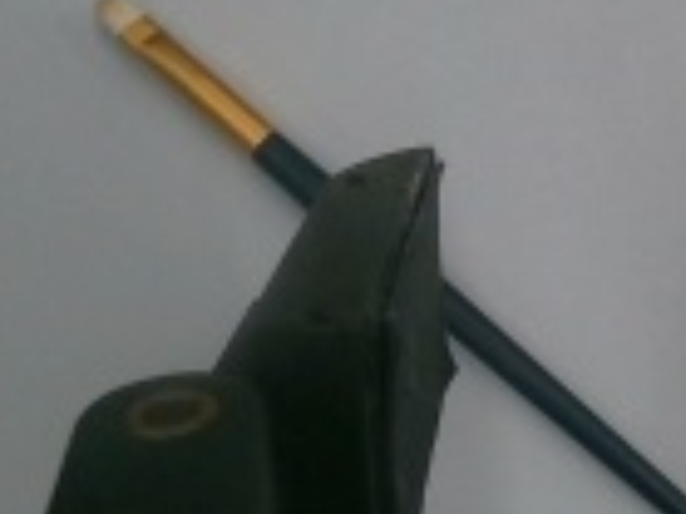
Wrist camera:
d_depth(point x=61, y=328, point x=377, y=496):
0.126 meters
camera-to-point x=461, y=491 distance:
0.191 meters
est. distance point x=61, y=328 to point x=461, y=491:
0.077 meters
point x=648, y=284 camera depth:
0.199 meters
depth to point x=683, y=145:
0.207 meters
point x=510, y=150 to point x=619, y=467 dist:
0.065 meters
